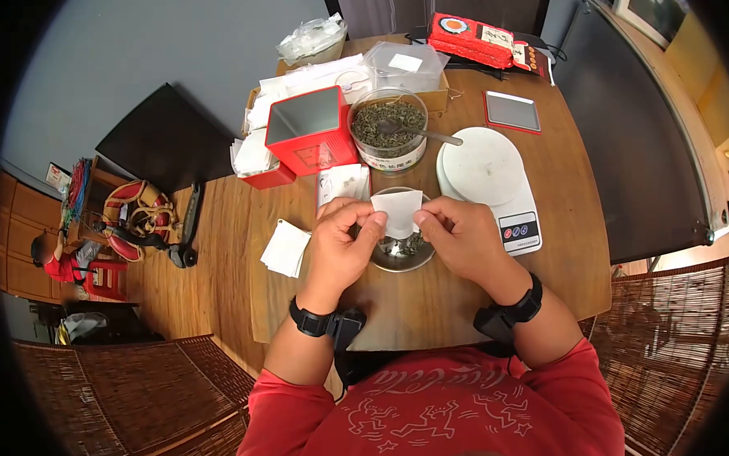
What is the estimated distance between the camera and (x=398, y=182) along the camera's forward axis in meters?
0.408

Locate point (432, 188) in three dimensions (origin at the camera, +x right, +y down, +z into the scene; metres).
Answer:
(0.110, -0.064, 0.393)

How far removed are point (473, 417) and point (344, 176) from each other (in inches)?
15.98

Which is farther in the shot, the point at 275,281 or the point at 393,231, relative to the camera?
the point at 275,281

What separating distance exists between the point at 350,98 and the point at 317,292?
0.317 m

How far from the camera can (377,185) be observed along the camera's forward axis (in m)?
0.417

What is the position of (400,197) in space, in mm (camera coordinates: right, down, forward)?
(40, -35, 278)

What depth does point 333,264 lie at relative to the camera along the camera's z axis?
0.283m

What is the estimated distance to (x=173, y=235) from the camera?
1378 millimetres

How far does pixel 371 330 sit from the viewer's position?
36.7cm

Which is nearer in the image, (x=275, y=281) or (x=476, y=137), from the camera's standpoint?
(x=476, y=137)

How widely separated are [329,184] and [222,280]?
116.8 cm

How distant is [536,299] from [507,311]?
0.136 feet

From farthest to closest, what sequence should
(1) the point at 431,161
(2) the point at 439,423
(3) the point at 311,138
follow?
(1) the point at 431,161
(3) the point at 311,138
(2) the point at 439,423

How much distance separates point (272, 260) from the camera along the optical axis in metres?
0.397

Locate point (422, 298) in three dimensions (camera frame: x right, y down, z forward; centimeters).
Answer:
(8.6, 10.7, 36.0)

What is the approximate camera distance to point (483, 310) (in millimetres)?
276

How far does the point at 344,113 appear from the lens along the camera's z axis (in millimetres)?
344

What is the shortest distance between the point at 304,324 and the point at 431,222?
0.668 ft

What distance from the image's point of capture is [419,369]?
38.9 centimetres

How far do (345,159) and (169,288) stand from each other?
64.27 inches

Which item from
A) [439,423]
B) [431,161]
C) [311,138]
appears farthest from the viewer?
[431,161]
